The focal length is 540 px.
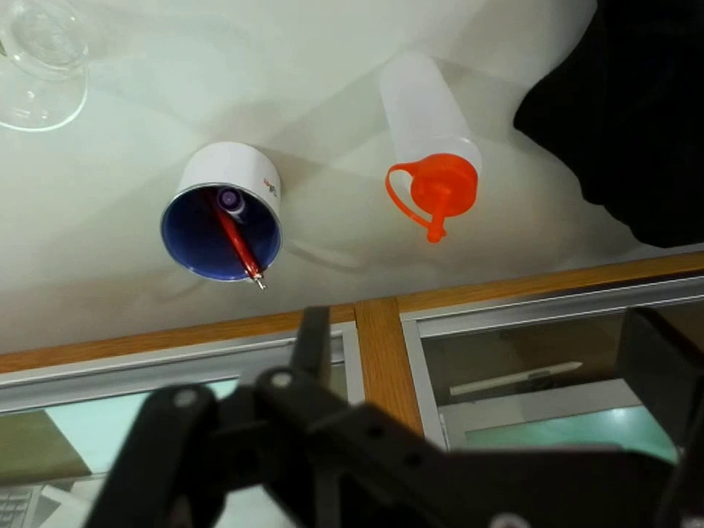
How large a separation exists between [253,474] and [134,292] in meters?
0.50

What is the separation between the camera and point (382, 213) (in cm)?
53.4

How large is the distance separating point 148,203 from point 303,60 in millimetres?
198

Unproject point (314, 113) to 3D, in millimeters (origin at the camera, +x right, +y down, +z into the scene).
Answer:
(-32, -132, 473)

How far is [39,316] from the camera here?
0.58m

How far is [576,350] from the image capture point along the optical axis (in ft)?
1.68

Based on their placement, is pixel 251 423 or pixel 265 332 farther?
pixel 265 332

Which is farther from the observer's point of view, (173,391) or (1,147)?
(1,147)

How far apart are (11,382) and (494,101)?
48.9 centimetres

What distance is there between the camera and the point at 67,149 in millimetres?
481

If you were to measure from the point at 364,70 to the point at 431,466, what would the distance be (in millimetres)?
421

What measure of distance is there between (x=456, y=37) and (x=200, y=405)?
0.42m

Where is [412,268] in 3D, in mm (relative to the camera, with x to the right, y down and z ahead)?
(65, 5, 576)

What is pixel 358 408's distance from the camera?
9.8cm

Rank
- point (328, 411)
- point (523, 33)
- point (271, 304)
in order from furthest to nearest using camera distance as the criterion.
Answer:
point (271, 304), point (523, 33), point (328, 411)

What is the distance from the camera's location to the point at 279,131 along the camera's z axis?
0.48 metres

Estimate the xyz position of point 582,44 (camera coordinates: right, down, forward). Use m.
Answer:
(0.185, -0.176, 0.424)

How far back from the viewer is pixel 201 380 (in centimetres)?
47.3

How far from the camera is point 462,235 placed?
557mm

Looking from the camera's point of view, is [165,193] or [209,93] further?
[165,193]

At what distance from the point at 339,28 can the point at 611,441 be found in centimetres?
45.6

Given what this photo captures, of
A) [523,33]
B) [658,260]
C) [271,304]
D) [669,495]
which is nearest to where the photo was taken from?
[669,495]

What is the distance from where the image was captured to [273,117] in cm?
47.2
